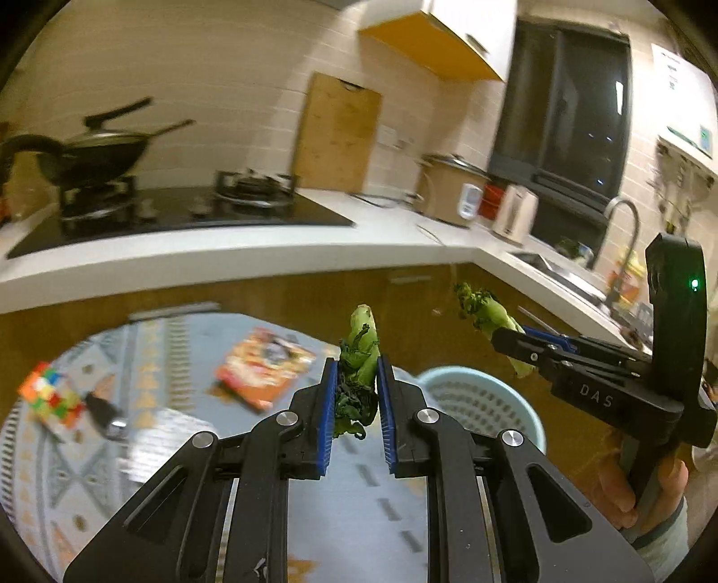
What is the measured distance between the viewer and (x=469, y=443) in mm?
63

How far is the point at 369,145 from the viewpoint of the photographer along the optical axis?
38.84 inches

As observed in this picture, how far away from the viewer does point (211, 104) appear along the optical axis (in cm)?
60.4

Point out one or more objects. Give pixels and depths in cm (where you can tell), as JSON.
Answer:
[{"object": "glossy orange packet", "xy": [265, 366], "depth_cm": 29.9}, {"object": "round patterned mat", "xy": [97, 475]}, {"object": "limp stalk", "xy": [359, 354], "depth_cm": 11.0}]

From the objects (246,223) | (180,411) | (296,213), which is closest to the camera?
(180,411)

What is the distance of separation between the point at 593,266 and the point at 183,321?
4.445ft

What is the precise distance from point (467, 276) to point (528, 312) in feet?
0.724

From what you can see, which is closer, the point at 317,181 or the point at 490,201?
the point at 317,181

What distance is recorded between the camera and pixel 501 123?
112.5 centimetres

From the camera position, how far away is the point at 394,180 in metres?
1.169

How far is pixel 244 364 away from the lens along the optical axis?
0.946 ft

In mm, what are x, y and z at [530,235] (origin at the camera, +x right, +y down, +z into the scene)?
(822, -298, 1117)

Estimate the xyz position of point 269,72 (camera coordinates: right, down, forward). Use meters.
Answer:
(-0.291, -0.734, 0.642)

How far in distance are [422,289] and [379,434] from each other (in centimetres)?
48.5

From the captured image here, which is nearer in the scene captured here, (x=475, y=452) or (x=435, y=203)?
(x=475, y=452)

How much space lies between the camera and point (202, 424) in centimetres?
21.4

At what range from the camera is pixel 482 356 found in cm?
76.9

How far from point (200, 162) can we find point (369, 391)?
90.2cm
